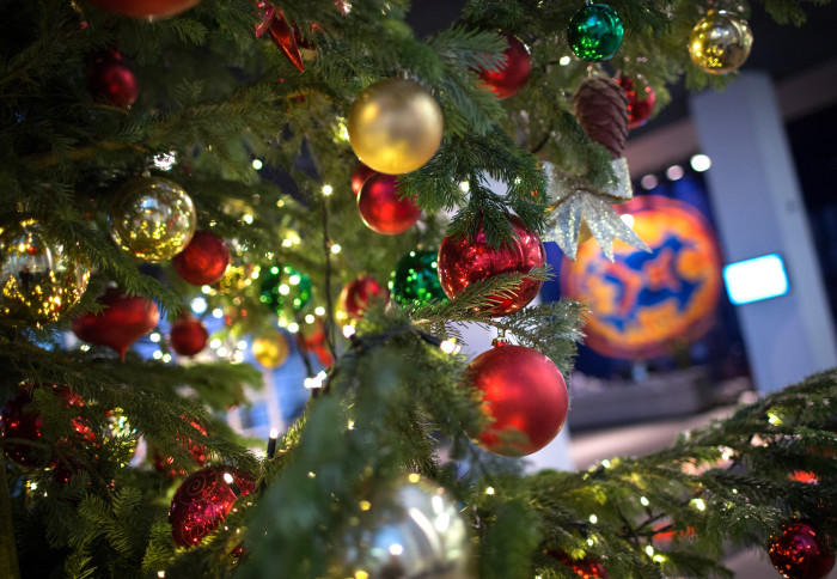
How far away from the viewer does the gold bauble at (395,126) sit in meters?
0.621m.
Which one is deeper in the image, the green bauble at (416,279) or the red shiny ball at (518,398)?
The green bauble.
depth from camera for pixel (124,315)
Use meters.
0.899m.
